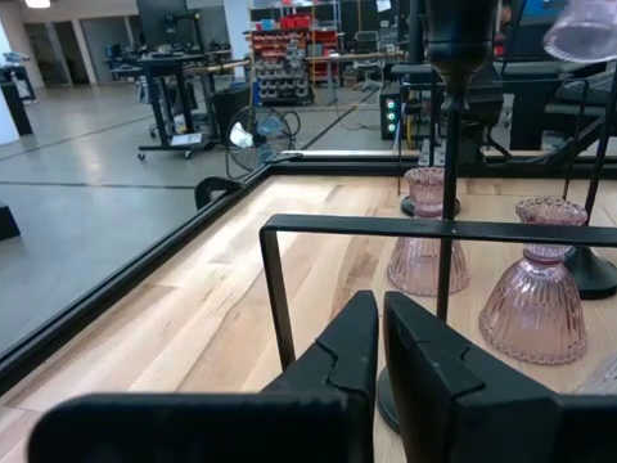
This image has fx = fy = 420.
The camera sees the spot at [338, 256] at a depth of 425 mm.
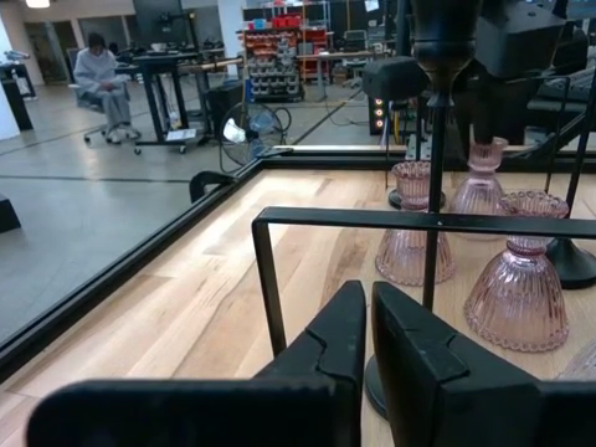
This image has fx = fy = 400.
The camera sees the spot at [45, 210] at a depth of 2788 mm.
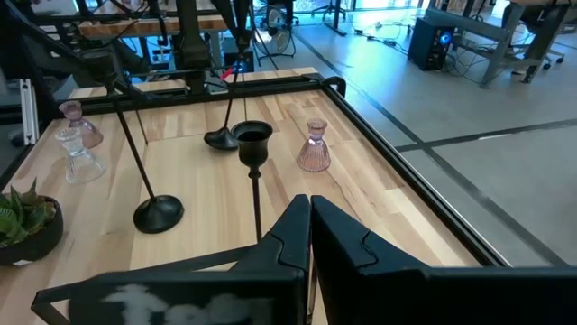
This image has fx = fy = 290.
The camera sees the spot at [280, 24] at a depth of 3652 mm.
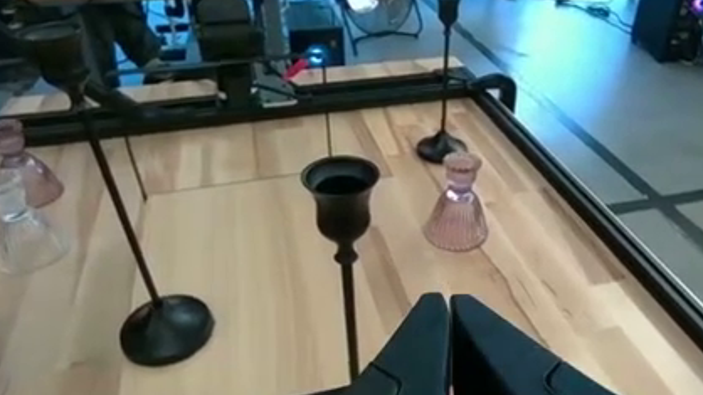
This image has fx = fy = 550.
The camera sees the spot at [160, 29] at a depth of 1891 mm.
